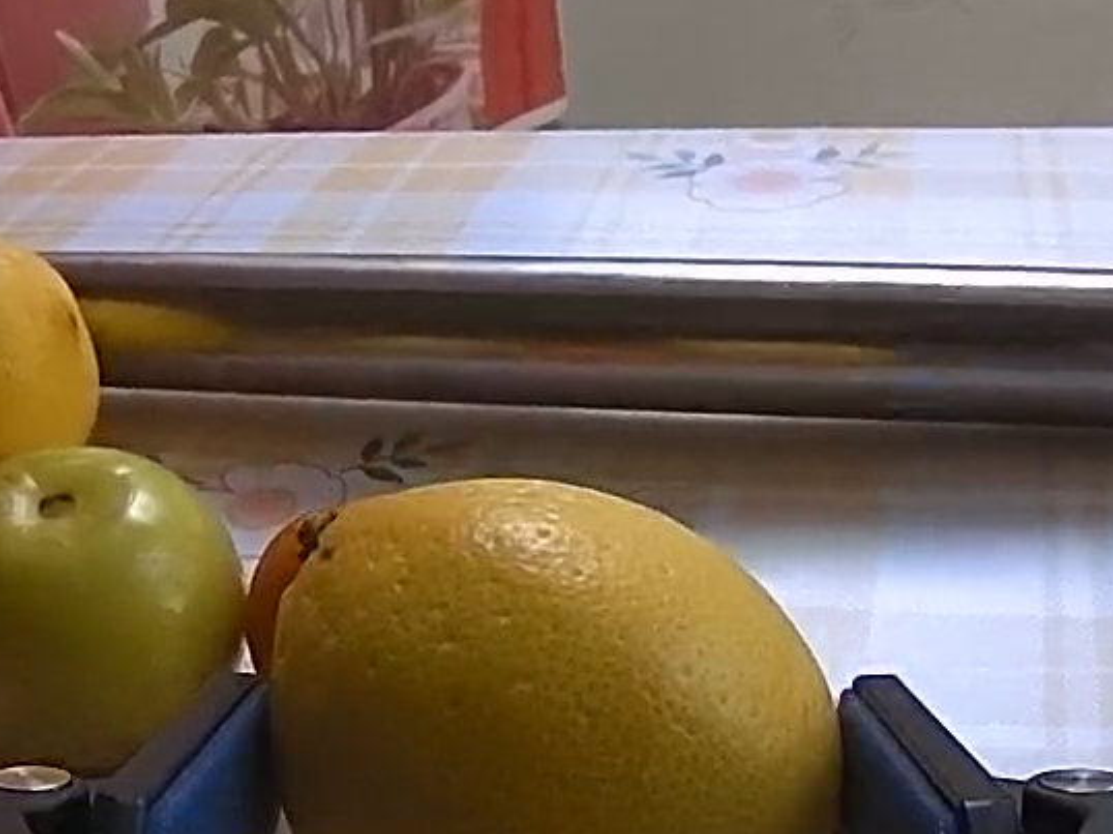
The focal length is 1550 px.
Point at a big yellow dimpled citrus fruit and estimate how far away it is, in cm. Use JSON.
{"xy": [559, 752], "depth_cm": 11.4}
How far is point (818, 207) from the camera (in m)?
0.37
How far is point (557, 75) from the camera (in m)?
1.28
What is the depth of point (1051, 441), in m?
0.26
